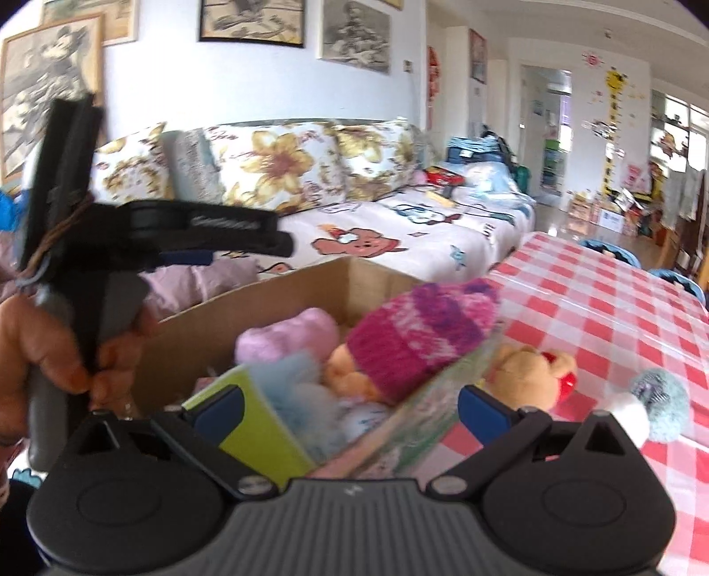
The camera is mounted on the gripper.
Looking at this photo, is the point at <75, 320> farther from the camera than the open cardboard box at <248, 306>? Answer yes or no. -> No
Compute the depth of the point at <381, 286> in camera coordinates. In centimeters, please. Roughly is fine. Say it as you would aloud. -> Thirty-six centimetres
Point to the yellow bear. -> <527, 377>
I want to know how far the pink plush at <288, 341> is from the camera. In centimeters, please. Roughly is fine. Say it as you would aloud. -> Twenty-nine centimetres
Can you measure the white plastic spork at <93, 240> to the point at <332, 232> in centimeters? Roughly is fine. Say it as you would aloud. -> No white plastic spork visible
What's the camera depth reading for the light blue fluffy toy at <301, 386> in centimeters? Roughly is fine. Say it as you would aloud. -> Twenty-four centimetres
